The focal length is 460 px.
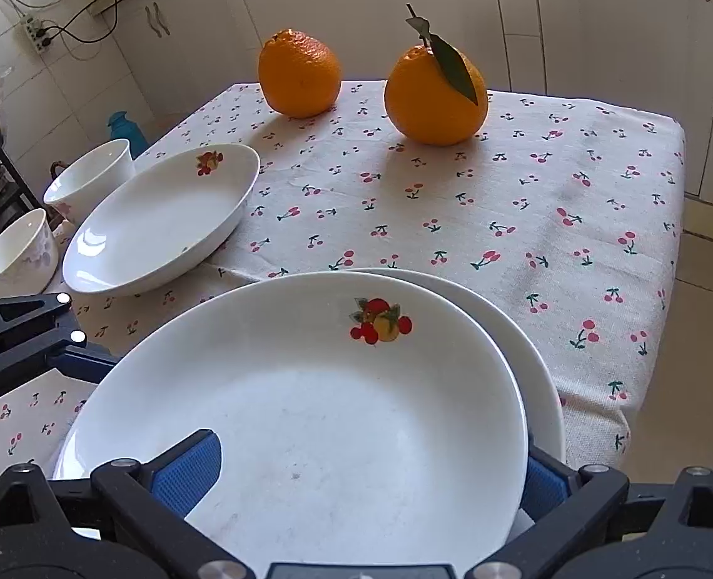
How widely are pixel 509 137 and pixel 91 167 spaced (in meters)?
0.437

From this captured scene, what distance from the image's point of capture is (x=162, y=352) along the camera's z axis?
18.3 centimetres

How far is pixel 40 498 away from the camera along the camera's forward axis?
0.219ft

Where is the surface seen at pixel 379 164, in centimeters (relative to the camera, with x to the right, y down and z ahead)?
(1.8, -9.8, 35.8)

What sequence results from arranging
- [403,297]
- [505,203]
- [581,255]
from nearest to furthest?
[403,297], [581,255], [505,203]

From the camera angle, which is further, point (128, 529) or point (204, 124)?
point (204, 124)

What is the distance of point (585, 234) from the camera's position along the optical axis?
0.256m

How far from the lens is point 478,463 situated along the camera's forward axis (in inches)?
4.94

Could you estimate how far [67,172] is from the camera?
0.447 meters

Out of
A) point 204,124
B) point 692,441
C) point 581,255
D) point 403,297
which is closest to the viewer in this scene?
point 403,297

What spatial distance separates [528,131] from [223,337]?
0.288 m

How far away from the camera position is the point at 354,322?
18.5 cm

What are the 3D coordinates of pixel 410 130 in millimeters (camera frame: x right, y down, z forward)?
(42, -124, 347)

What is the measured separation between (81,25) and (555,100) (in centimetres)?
191.6

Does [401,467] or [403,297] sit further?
[403,297]

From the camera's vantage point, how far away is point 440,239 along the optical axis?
0.282 meters

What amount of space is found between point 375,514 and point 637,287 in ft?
0.604

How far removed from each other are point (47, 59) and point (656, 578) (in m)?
2.101

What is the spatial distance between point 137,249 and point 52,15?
1.765m

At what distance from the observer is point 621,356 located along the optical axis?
19.5 centimetres

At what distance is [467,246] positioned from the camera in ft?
0.892

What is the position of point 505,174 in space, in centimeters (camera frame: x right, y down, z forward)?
(10.5, -8.3, 31.4)

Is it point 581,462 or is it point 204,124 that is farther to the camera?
point 204,124
